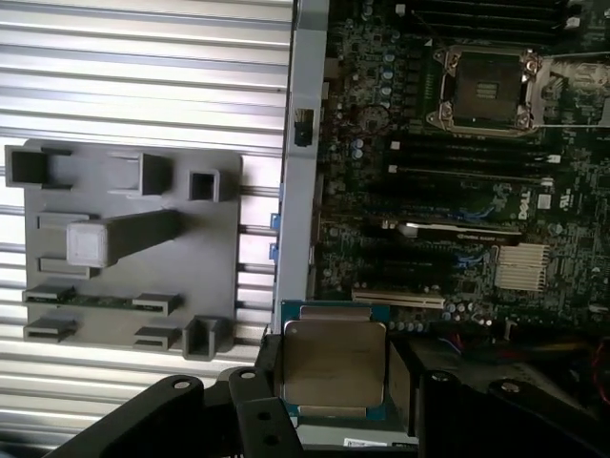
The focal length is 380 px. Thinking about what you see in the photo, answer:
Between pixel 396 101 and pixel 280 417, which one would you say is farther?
pixel 396 101

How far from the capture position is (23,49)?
14.44 inches

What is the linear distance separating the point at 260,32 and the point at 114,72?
14.9 cm

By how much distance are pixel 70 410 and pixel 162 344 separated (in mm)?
156

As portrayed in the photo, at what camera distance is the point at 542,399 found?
0.101 meters

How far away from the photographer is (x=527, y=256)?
1.162 ft

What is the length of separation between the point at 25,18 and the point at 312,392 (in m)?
0.440

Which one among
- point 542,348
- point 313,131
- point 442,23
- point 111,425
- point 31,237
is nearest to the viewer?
point 111,425

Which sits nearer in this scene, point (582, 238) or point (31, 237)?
point (582, 238)

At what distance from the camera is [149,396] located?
3.72 inches

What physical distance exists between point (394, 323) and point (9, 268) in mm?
404

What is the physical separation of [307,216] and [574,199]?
293 millimetres

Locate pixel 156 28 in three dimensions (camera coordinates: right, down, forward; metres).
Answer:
(-0.144, -0.198, 0.360)

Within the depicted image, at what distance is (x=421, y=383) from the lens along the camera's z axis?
0.360 ft

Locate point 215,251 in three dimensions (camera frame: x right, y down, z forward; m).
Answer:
(-0.091, 0.018, 0.382)

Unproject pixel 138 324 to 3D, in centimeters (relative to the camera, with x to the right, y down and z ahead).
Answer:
(-17.4, 9.5, 39.0)

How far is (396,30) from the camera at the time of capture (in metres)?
0.334

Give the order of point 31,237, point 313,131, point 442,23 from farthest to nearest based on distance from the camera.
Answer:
point 31,237 → point 442,23 → point 313,131

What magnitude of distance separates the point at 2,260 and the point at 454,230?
0.448 m

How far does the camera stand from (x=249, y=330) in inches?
15.61

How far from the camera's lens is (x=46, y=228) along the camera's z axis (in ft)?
1.227

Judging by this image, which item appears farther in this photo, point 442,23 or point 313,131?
point 442,23

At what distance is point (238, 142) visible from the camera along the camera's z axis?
0.371m
